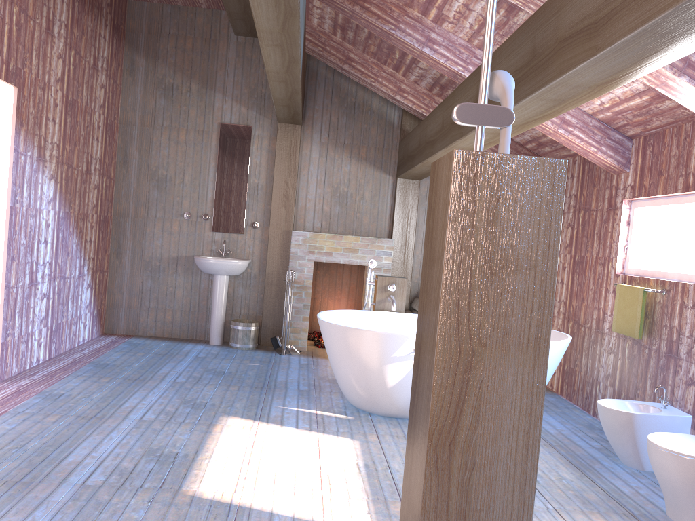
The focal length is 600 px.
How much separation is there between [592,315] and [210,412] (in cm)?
319

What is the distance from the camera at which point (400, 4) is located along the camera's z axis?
4.49 meters

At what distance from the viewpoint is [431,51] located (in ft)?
14.8

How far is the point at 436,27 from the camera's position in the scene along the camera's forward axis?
4511mm

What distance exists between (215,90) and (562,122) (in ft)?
12.4

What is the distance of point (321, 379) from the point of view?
5326mm

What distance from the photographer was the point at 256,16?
3383mm

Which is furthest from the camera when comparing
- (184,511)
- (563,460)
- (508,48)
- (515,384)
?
(563,460)

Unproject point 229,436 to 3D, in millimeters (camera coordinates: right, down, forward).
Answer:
(-717, 1073, 3666)

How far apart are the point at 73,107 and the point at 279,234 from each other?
7.78 ft

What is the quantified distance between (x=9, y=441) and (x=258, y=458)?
1352mm

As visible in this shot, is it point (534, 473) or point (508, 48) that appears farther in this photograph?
point (508, 48)

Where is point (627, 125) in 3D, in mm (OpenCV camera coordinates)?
(2065, -999, 4439)

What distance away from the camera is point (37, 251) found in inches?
191

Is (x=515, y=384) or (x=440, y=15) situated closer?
(x=515, y=384)

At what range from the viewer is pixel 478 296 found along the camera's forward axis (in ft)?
4.36

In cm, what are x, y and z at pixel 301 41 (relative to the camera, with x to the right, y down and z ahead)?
(-30, -141, 388)

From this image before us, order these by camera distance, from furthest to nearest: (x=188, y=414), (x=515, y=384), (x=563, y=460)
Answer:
(x=188, y=414)
(x=563, y=460)
(x=515, y=384)

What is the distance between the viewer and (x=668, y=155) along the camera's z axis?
4133 mm

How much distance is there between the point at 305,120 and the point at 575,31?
4626 mm

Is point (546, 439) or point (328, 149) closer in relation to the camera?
point (546, 439)

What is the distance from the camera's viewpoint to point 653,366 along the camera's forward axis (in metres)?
4.10

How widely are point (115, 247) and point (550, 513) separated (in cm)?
527
